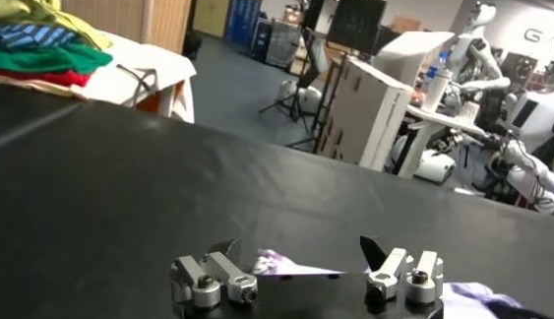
Given the spot at pixel column 538, row 50 and the spot at pixel column 48, row 270, return the one farther from the camera.
Answer:
spot at pixel column 538, row 50
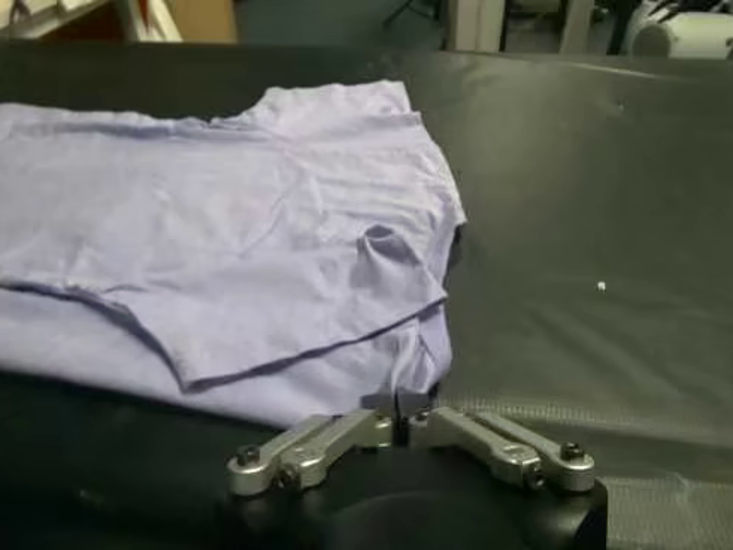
Given the spot at pixel column 54, row 322 and the spot at pixel column 642, row 150, return the one farther from the camera.
Answer:
spot at pixel column 642, row 150
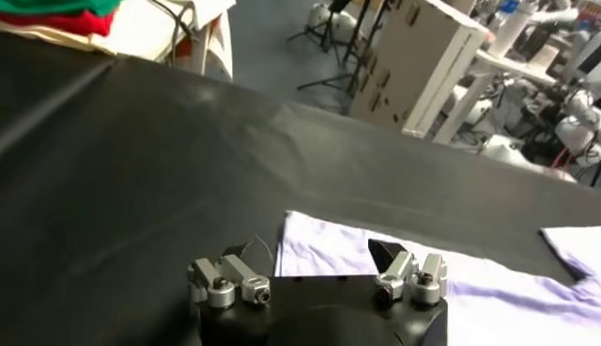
Given the spot at pixel column 204, row 195 and the spot at pixel column 414, row 209, return the one farther from the camera.
Answer:
spot at pixel column 414, row 209
